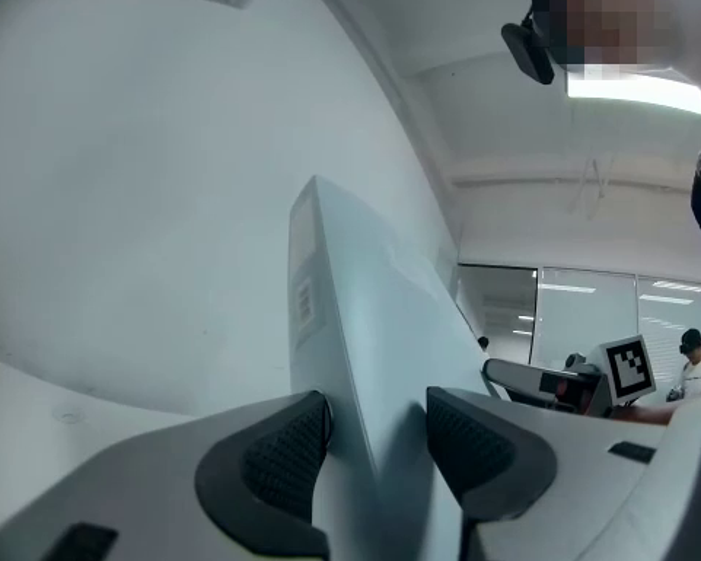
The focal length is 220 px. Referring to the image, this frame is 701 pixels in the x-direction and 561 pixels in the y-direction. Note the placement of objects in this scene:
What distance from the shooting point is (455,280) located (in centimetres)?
228.0

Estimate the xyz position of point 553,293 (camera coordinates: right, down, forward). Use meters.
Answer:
(1.944, 0.113, 1.605)

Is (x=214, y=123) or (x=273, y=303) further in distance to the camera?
(x=273, y=303)

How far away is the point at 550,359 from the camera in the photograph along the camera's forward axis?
1.486 metres

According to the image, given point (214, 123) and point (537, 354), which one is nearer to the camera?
point (214, 123)

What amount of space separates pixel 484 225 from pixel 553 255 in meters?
0.820

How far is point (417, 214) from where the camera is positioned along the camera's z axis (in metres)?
1.391

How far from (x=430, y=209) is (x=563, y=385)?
162.6cm

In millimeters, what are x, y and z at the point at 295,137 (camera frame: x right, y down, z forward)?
(-188, -461, 646)

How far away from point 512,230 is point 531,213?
1.048 feet

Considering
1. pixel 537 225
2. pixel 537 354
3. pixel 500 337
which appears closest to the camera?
pixel 537 354

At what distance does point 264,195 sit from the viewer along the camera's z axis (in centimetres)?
60.5

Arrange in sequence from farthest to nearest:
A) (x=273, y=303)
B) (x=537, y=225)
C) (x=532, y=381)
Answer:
(x=537, y=225) → (x=273, y=303) → (x=532, y=381)

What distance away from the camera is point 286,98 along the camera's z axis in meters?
0.591

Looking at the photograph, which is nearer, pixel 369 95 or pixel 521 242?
pixel 369 95

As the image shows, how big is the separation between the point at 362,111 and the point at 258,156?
0.593 metres

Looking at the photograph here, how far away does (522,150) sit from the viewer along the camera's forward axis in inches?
67.71

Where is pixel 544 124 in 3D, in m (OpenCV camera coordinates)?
(1.733, -1.494, 1.330)

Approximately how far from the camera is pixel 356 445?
0.082 meters

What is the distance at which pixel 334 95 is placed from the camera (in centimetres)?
73.2

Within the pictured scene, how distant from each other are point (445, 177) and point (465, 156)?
1.148 ft

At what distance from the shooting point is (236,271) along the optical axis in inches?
22.63

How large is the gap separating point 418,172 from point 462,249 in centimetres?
125.1
